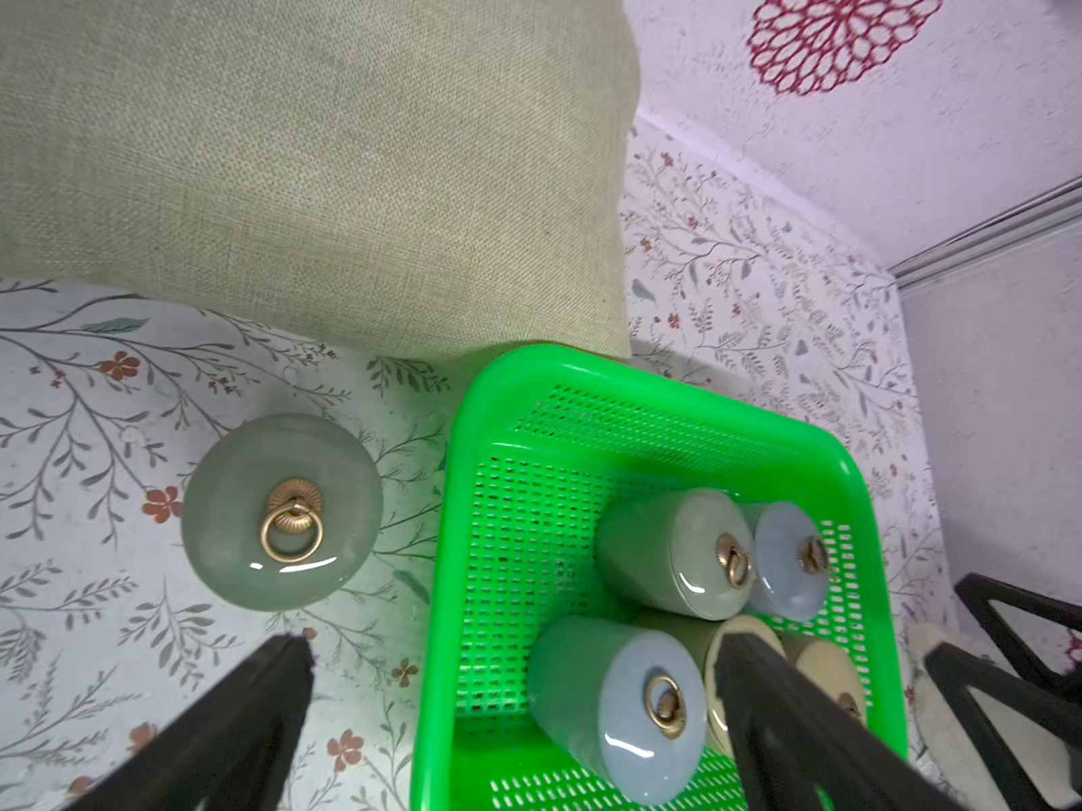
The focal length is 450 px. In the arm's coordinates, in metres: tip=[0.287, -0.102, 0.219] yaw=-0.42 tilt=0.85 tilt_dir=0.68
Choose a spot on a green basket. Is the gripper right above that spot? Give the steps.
Green basket: pixel (577, 432)
Where the gripper would land: (372, 577)
Gap right in the image ≈ 0.130 m
Gap up in the image ≈ 0.090 m
Image right, in the arm's axes = (cos(yaw), sin(yaw)) = (cos(-0.42), sin(-0.42)) = (0.913, -0.408)
Image up, in the arm's axes = (-sin(yaw), cos(yaw)) = (0.408, 0.913)
Move = gap right × image right + gap up × image up = 0.130 × (0.913, -0.408) + 0.090 × (0.408, 0.913) = (0.155, 0.029) m
Goal = tip + move = (0.287, -0.102) + (0.155, 0.029) = (0.442, -0.073) m
Distance to move = √(0.155² + 0.029²) = 0.158 m
Lined up (within 0.02 m)? 0.158 ≥ 0.02, so no
